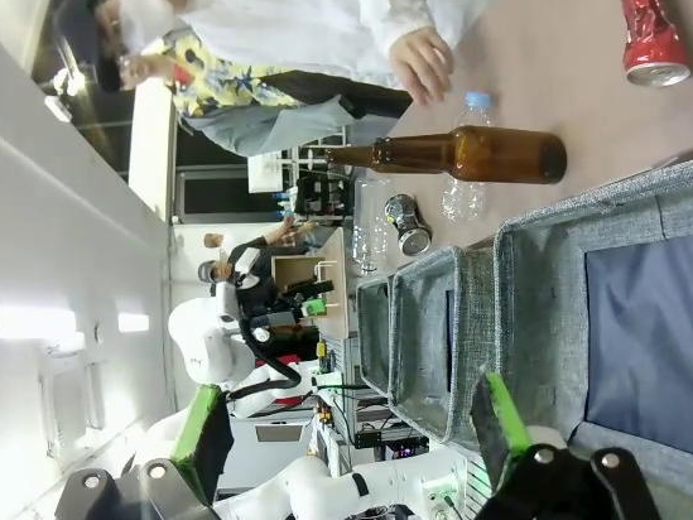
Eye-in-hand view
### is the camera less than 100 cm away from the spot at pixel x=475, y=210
Yes.

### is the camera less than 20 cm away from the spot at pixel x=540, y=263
No.

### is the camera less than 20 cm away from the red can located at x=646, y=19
No.

